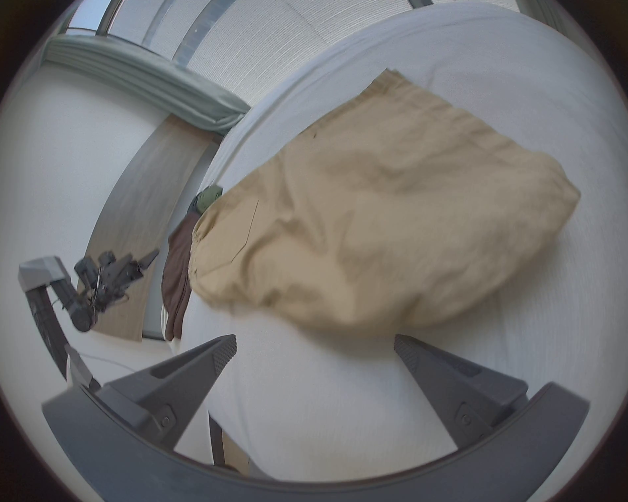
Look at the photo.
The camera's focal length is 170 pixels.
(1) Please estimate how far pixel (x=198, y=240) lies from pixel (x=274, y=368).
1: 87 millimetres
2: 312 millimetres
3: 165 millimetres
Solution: 2
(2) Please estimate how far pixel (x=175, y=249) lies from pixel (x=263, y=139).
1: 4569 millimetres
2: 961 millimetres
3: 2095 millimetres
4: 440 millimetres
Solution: 4
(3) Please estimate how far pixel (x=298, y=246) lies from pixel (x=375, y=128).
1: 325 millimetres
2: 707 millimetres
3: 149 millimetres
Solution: 3
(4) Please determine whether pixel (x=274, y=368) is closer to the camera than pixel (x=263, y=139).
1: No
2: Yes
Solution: 2
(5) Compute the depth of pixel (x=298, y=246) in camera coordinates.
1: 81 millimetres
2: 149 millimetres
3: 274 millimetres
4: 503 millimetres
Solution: 2
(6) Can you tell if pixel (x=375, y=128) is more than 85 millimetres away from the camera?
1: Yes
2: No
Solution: 1
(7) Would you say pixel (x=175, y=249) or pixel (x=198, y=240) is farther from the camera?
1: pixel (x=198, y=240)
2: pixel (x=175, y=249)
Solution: 2
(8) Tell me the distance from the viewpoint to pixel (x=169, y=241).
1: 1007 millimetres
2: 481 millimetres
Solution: 2
